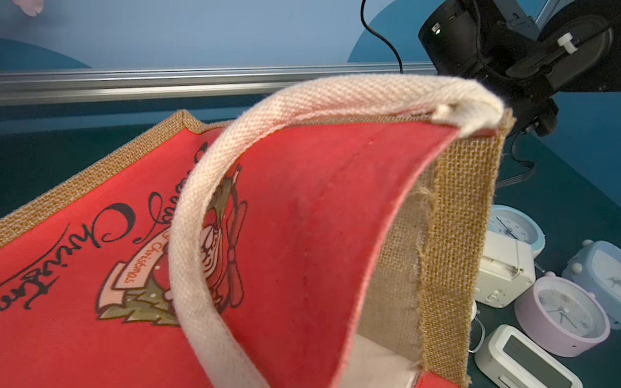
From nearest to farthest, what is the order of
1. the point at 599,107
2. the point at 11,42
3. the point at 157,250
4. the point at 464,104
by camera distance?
1. the point at 464,104
2. the point at 157,250
3. the point at 11,42
4. the point at 599,107

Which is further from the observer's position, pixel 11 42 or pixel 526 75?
pixel 11 42

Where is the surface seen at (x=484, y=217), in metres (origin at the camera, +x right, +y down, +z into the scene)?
(0.072, 0.011, 0.149)

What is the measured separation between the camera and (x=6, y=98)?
15.90 inches

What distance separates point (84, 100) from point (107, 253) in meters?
0.339

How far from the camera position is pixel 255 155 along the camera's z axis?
5.46 inches

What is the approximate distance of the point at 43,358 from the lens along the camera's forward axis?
0.143 m

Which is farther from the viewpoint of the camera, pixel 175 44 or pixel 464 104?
pixel 175 44

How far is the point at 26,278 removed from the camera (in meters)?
0.177

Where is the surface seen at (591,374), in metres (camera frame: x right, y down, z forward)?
(0.307, 0.187, 0.379)

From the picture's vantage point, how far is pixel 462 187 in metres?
0.146

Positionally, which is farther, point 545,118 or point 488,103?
point 545,118

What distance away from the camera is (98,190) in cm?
22.8

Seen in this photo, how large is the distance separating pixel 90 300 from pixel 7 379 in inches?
1.85

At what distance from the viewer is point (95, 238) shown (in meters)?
0.203

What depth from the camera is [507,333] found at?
0.361 metres

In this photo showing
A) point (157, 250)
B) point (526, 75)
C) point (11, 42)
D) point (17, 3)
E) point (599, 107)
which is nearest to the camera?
point (157, 250)

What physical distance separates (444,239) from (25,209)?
25.6 centimetres

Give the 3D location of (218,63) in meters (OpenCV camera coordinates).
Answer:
(-0.142, -0.181, 0.525)

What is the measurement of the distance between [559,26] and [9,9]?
549 mm

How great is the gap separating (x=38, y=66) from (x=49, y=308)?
1.338ft

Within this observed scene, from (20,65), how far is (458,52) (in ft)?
1.684

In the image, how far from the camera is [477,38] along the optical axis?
307 mm
